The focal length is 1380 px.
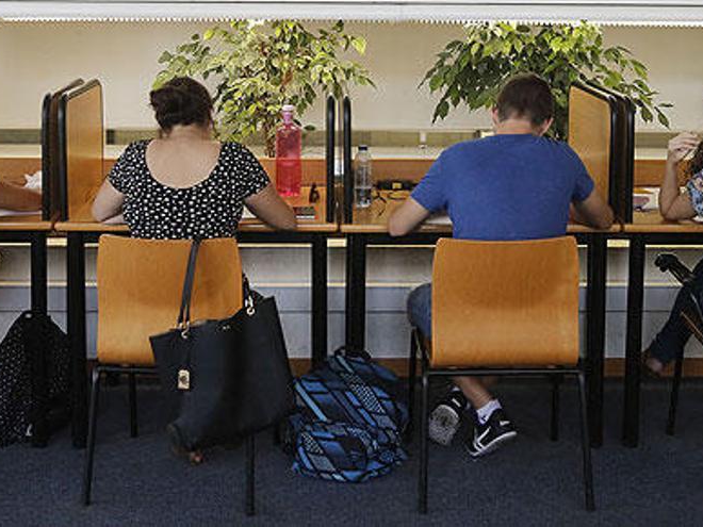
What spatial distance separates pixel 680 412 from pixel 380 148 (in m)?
3.51

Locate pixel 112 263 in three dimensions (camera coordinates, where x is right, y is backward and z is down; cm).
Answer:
(-54, -312, 0)

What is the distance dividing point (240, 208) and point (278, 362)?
19.4 inches

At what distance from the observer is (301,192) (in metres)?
4.24

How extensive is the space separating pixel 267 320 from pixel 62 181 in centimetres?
86

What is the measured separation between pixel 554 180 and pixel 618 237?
0.40m

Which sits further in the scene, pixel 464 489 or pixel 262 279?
pixel 262 279

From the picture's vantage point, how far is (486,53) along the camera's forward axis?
4.78 meters

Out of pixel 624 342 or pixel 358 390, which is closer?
pixel 358 390

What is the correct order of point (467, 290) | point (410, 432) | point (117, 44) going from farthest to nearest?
point (117, 44), point (410, 432), point (467, 290)

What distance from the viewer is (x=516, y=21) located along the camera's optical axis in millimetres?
4147

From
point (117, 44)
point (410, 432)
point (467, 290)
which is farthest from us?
point (117, 44)

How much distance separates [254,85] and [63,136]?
5.10 ft

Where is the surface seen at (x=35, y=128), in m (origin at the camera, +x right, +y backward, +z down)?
(-1.64, -7.16, -0.70)

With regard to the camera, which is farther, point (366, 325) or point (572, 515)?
point (366, 325)

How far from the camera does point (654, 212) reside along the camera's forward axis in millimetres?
3820

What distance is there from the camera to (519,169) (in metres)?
3.31

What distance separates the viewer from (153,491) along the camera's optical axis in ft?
11.0

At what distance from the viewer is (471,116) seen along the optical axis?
7.29 m

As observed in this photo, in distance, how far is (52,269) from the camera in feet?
14.3

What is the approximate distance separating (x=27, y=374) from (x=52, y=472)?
321 millimetres

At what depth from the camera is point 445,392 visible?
414 centimetres

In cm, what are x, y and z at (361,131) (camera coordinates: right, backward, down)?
(5, -729, -70)
